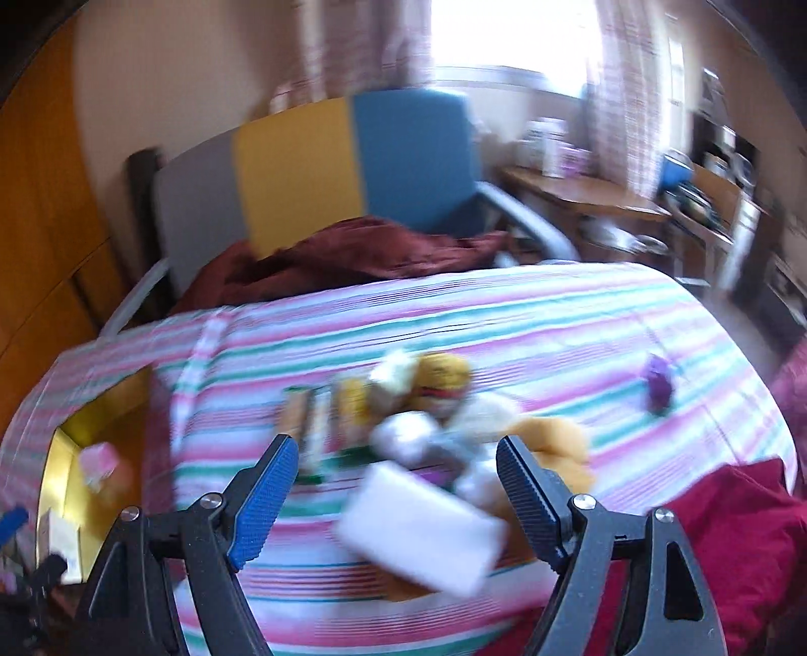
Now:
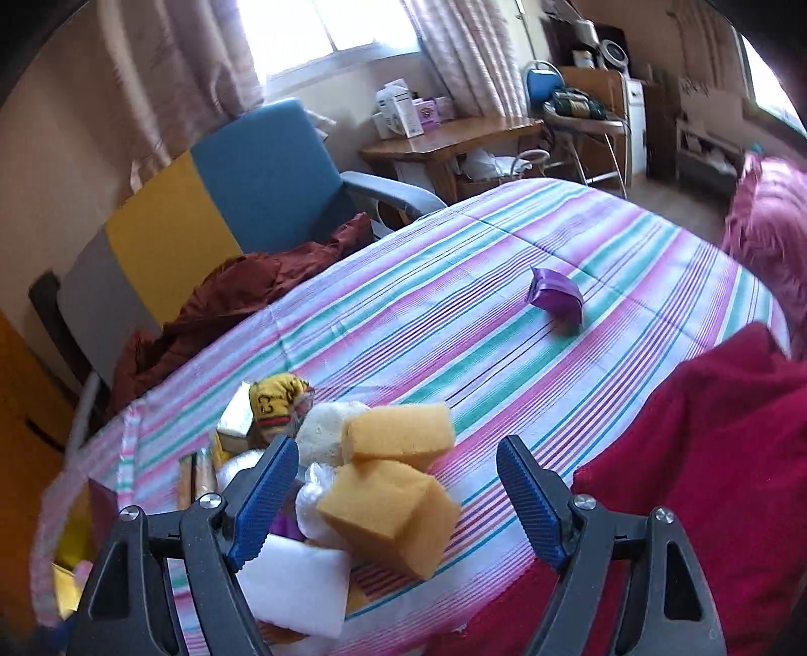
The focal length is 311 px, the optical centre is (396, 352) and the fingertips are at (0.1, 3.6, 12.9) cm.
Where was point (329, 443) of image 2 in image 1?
[496, 429]
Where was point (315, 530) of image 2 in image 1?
[487, 498]
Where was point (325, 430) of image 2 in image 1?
[493, 418]
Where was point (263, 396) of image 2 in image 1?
[441, 369]
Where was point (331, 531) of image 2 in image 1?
[501, 502]
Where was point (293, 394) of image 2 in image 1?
[464, 377]
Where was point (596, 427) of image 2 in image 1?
[661, 487]
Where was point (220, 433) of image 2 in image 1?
[376, 382]
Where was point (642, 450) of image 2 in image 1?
[686, 512]
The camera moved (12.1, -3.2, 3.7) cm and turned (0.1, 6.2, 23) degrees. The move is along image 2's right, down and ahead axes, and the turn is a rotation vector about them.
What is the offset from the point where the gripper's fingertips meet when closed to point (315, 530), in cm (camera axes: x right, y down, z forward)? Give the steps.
Same point in image 1: (487, 498)
Lens distortion: too large to triangulate
Depth ≈ 15.4 cm
Right of the camera ≈ -4.6 cm
Down from the camera ≈ 10.3 cm
From the fingertips = (right, down, depth) - fingertips = (-4.6, 10.3, 15.4) - (0.1, 3.6, 12.9) = (-4.7, 6.7, 2.5) cm
Would the fingertips close on that exact spot? no
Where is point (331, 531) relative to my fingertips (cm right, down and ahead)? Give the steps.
Same point in image 1: (501, 502)
Lens distortion: too large to triangulate
Depth ≈ 15.1 cm
Right of the camera ≈ -3.6 cm
Down from the camera ≈ 10.0 cm
From the fingertips = (right, down, depth) - fingertips = (-3.6, 10.0, 15.1) - (0.1, 3.6, 12.9) = (-3.7, 6.4, 2.2) cm
Would the fingertips close on that exact spot? no
